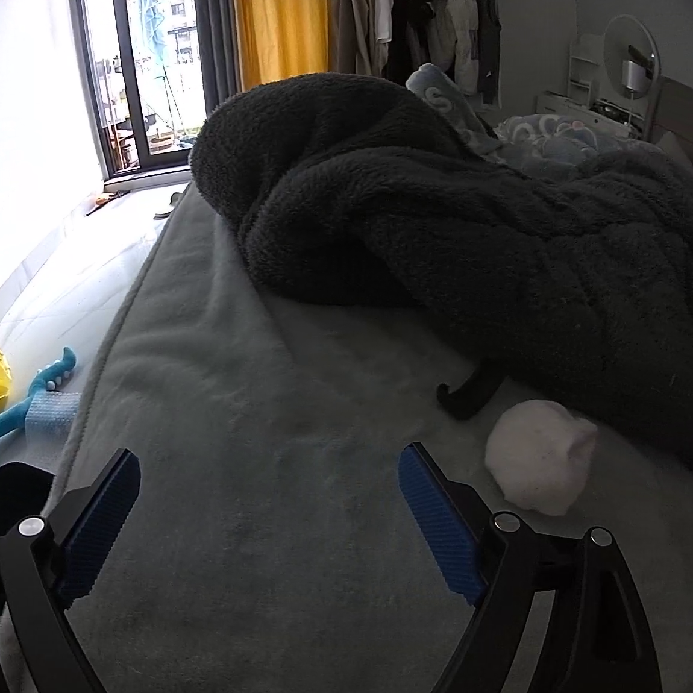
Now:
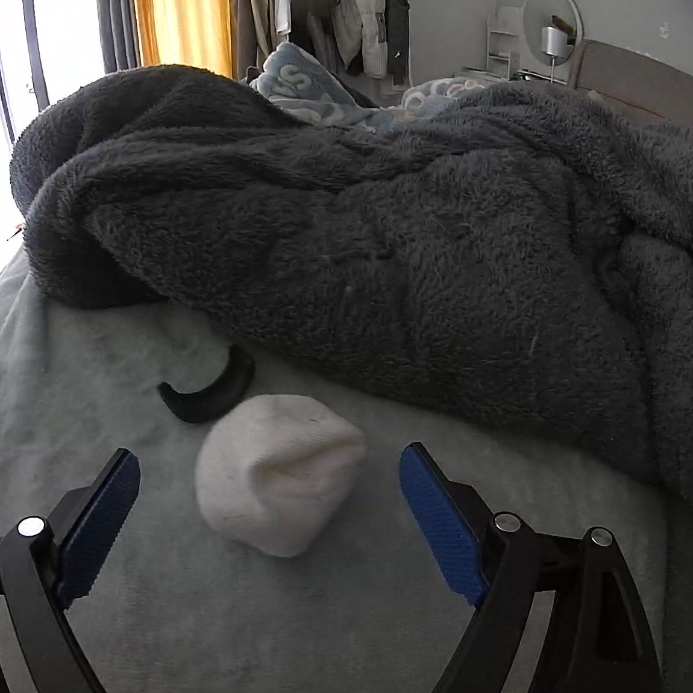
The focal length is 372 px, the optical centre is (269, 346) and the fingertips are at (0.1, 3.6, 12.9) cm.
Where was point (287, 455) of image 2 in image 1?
[579, 441]
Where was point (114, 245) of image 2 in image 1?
[400, 254]
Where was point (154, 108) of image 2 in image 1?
[383, 121]
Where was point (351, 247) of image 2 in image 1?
[573, 293]
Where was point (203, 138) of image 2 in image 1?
[438, 165]
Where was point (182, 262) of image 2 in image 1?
[466, 283]
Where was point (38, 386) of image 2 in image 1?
[297, 378]
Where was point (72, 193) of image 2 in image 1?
[360, 194]
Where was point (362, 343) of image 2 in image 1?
[578, 366]
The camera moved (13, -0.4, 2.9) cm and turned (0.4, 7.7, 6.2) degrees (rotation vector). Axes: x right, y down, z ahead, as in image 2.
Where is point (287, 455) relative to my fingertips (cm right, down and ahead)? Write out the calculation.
In image 1: (579, 441)
Lens distortion: too large to triangulate
Depth ≈ 11.8 cm
Right of the camera = (x - centre x) * depth / focal length = (287 - 269) * 11.8 / 372 = 0.6 cm
Down from the camera = (y - centre y) * depth / focal length = (455 - 346) * 11.8 / 372 = 3.5 cm
Offset = (right, down, depth) - fingertips = (0.6, 3.5, 11.8) - (0.1, 3.6, 12.9) = (0.5, -0.1, -1.1) cm
Between the fingers? yes
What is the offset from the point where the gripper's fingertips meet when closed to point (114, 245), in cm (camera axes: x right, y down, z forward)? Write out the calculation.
In image 1: (400, 254)
Lens distortion: too large to triangulate
Depth ≈ 19.0 cm
Right of the camera ≈ -8.7 cm
Down from the camera ≈ -5.7 cm
Offset = (right, down, depth) - fingertips = (-8.7, -5.7, 19.0) - (0.1, 3.6, 12.9) = (-8.8, -9.3, 6.1) cm
Between the fingers? no
